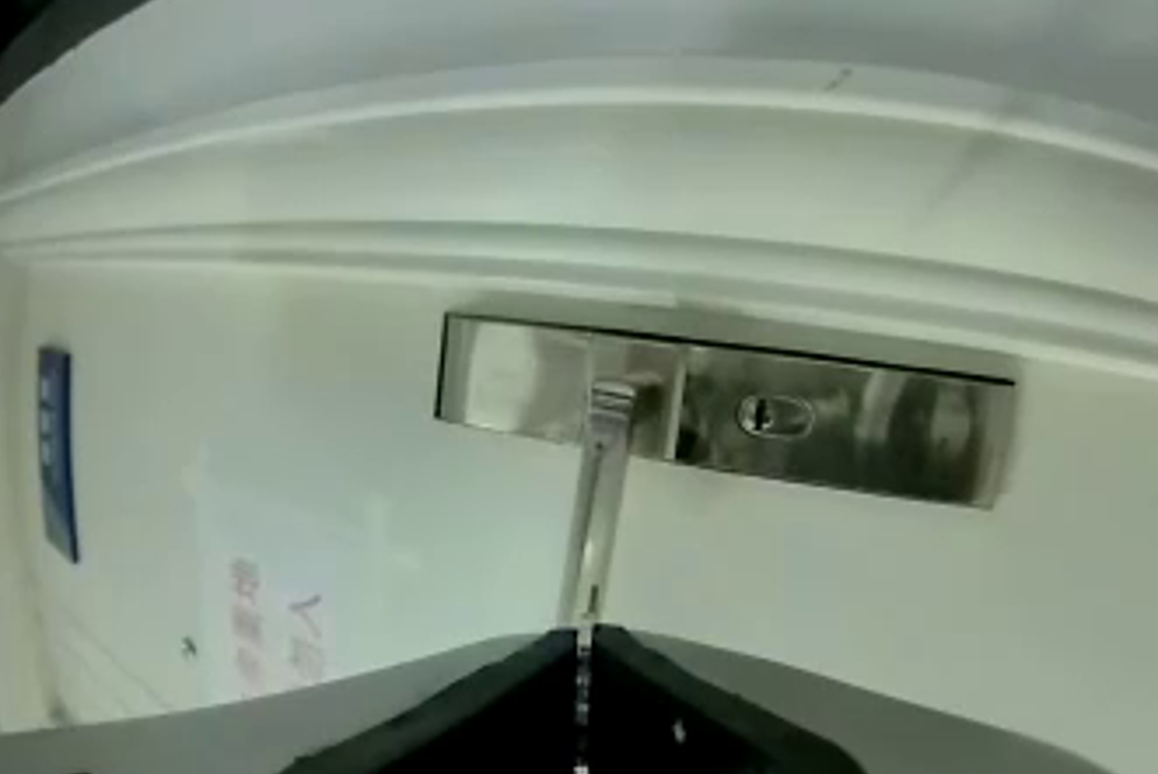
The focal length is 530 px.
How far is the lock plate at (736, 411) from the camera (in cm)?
28.2
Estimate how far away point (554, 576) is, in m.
0.315
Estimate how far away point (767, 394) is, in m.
0.262
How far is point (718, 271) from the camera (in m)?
0.246
